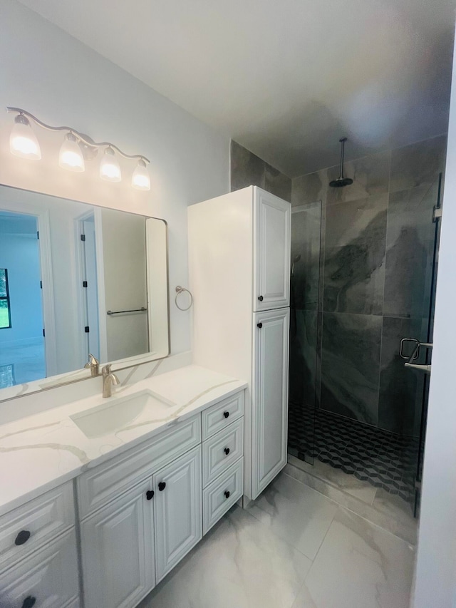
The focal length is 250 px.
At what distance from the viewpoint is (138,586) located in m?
1.04

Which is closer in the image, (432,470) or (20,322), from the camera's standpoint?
(432,470)

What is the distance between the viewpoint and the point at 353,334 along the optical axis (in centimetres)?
250

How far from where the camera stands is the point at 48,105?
1.14 meters

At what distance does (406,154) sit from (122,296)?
2.54 m

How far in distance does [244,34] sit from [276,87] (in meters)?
0.37

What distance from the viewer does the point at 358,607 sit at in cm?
112

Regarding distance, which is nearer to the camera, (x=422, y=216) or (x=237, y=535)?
(x=237, y=535)

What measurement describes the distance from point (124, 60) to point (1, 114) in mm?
707

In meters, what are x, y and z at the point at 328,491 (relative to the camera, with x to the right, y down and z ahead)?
(0.68, 1.27, 1.71)

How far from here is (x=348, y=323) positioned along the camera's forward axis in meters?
2.52

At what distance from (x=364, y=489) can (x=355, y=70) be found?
2.56 metres

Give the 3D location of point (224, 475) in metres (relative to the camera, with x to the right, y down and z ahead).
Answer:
(-0.02, 0.97, 1.43)

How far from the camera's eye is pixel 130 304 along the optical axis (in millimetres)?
1548

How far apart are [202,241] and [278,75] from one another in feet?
3.31

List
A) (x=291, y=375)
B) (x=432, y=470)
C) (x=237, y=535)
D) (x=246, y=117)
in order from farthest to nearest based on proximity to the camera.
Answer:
(x=291, y=375), (x=246, y=117), (x=237, y=535), (x=432, y=470)

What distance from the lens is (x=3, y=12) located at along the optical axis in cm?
101

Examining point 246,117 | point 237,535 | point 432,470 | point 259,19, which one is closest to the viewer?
point 432,470

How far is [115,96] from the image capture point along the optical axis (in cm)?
136

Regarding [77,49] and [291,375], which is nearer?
[77,49]

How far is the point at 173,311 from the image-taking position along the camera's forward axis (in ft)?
5.64

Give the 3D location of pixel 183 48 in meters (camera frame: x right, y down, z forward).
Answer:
(-0.22, -1.28, 1.26)

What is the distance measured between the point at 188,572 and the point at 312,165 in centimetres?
313
